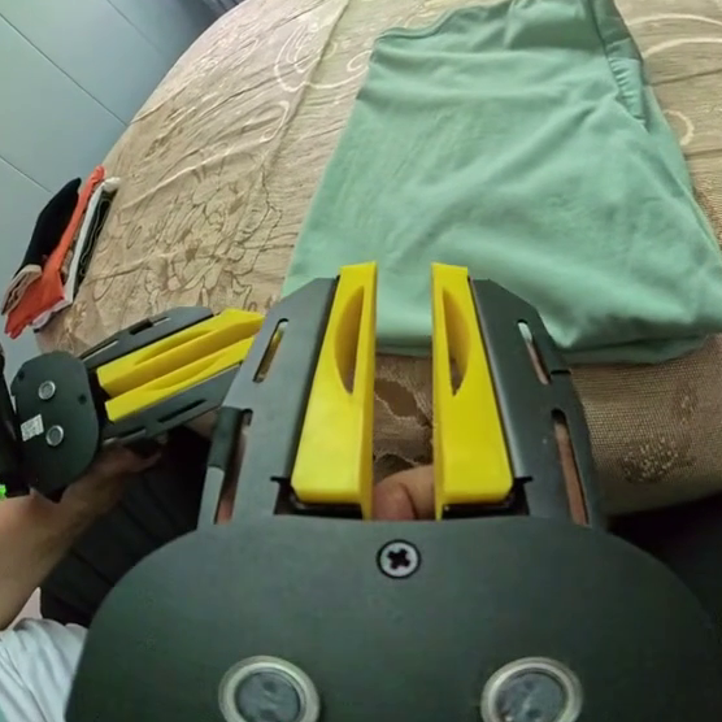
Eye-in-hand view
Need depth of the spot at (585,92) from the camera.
The spot at (585,92) has a depth from the camera of 7.5 inches.
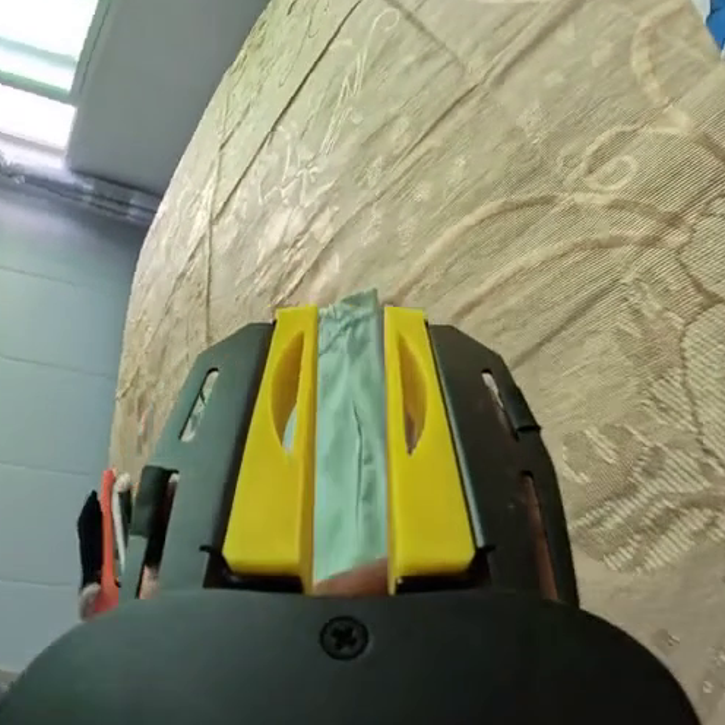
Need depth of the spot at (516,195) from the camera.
The spot at (516,195) has a depth from the camera of 10.2 inches.
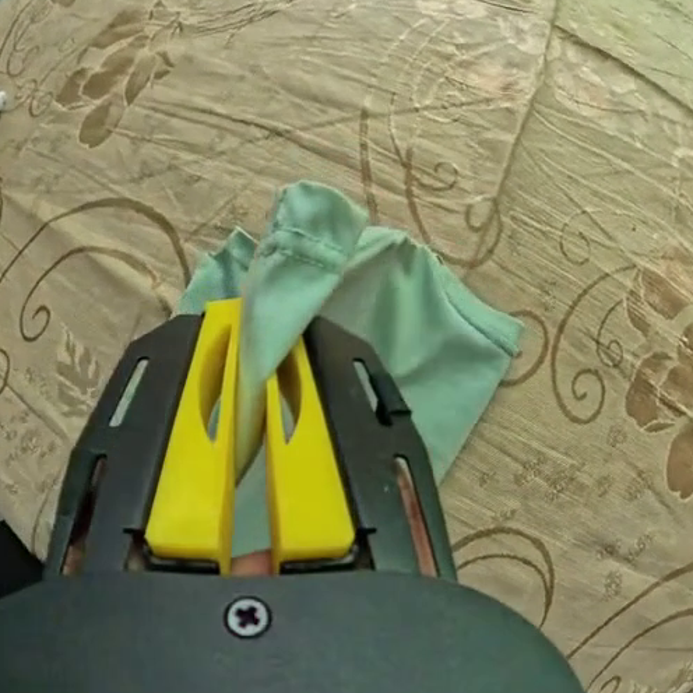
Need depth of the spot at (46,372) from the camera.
The spot at (46,372) has a depth from the camera of 13.8 inches.
